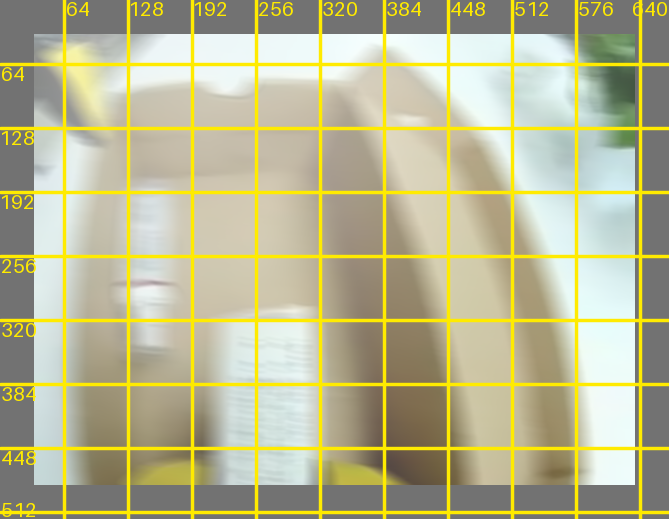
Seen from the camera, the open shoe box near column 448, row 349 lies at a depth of 151 mm.
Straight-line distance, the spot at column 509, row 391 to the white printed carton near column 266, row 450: 181 mm.
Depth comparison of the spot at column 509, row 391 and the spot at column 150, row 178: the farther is the spot at column 150, row 178.
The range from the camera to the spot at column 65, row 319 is 182 mm.
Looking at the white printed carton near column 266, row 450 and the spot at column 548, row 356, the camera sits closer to the white printed carton near column 266, row 450.
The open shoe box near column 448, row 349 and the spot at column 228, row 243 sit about 160 mm from each other.
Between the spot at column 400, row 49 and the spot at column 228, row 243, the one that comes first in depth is the spot at column 228, row 243.
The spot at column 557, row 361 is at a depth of 231 mm.
